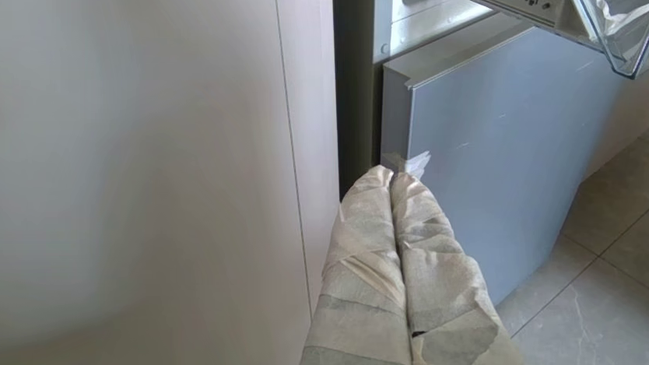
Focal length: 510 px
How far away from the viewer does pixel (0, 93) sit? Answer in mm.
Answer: 354 mm
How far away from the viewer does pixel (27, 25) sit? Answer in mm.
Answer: 346 mm
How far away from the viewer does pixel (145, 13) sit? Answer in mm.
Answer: 394 mm
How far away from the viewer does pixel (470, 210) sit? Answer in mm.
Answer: 782 mm
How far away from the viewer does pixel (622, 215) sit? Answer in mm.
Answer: 1416 mm
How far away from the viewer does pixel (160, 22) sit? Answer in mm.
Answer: 407 mm
